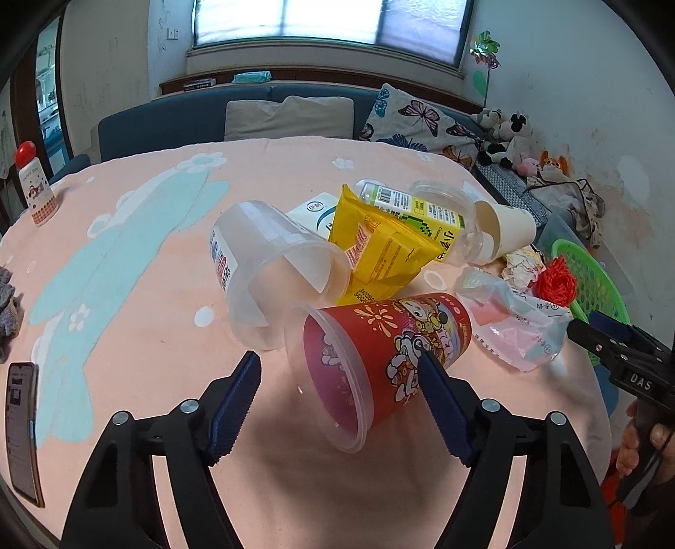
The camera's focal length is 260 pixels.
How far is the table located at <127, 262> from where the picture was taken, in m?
Roughly 0.229 meters from the viewpoint.
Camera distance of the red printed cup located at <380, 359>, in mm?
About 119 millimeters.
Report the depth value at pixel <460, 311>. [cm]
Approximately 16.9 centimeters.
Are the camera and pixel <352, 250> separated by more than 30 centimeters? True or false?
false
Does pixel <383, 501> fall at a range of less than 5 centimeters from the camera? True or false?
false
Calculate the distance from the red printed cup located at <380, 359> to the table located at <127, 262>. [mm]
Around 294 millimeters, point to point.
